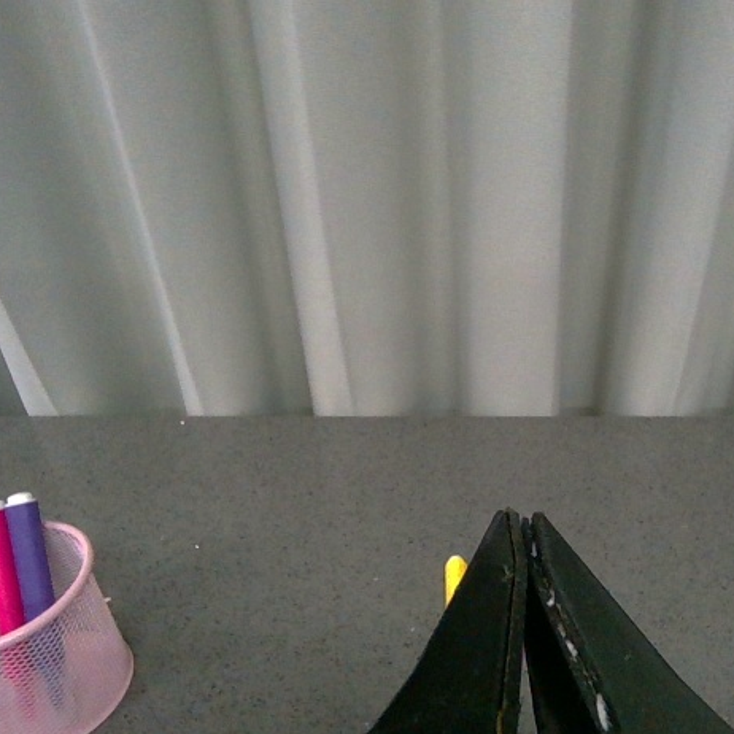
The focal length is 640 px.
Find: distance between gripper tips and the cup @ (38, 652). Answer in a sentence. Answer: Distance is 312 mm.
